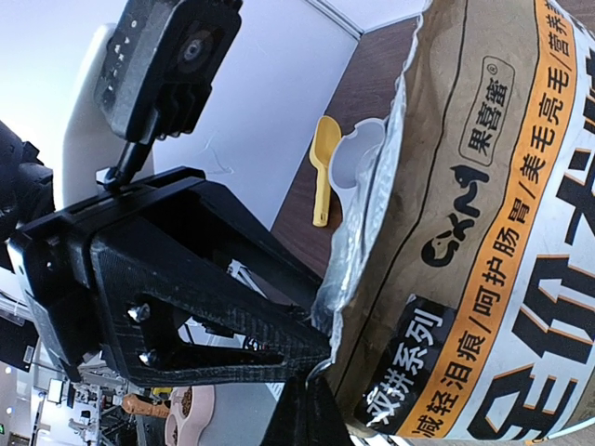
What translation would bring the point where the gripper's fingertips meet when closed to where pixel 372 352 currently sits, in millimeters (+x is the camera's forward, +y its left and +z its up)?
(14, -24, 7)

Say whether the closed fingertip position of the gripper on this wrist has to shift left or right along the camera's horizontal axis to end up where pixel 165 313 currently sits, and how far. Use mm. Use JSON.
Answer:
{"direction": "left", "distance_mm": 50}

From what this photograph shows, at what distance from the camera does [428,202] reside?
9.9 cm

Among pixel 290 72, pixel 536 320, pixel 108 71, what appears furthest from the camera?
pixel 290 72

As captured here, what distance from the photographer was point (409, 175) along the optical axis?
0.318ft

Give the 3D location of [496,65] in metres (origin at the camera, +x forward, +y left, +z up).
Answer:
(0.096, -0.075, 0.060)

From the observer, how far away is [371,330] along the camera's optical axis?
0.347 feet

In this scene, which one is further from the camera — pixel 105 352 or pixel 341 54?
pixel 341 54

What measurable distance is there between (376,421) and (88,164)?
0.522 feet

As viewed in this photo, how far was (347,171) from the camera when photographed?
1.751ft

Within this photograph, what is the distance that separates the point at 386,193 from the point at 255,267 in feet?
0.20

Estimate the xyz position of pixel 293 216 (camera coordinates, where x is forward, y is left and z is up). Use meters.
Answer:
(0.690, 0.019, 0.009)

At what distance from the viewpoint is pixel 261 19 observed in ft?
2.23

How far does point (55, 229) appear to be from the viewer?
0.275 ft

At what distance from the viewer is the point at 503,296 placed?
0.10 m

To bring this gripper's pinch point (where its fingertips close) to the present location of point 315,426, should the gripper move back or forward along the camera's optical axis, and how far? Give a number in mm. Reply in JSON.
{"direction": "back", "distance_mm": 28}

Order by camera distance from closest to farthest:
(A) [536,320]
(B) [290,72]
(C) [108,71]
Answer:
(C) [108,71] < (A) [536,320] < (B) [290,72]

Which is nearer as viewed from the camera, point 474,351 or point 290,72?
point 474,351

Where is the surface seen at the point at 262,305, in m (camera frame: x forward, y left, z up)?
(0.091, 0.012, -0.025)

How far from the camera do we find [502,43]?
95mm

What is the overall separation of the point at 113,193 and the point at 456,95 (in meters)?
0.14

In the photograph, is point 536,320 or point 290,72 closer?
point 536,320

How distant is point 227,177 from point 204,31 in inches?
25.98

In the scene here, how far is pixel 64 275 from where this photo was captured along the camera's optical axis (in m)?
0.09

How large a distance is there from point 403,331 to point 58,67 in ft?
2.54

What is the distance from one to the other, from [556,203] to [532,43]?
0.07m

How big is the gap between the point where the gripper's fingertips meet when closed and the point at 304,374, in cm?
0.6
